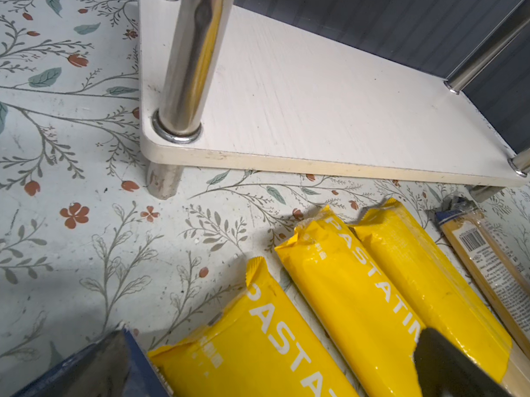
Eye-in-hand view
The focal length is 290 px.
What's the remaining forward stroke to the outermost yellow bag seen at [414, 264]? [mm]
That'd be 143 millimetres.
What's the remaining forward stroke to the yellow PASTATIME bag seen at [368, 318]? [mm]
That'd be 82 millimetres.
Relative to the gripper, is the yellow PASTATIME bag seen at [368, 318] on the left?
no
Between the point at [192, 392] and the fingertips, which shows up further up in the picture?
The fingertips are further up in the picture.
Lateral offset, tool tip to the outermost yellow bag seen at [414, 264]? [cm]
It comes to 13.3 centimetres right.
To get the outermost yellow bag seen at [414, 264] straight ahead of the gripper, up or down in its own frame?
Shift down.
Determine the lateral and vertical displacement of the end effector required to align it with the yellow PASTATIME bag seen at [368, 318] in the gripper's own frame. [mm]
It's 70 millimetres right and 88 millimetres down.
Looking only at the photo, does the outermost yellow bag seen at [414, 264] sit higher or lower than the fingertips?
In the photo, the outermost yellow bag seen at [414, 264] appears higher than the fingertips.
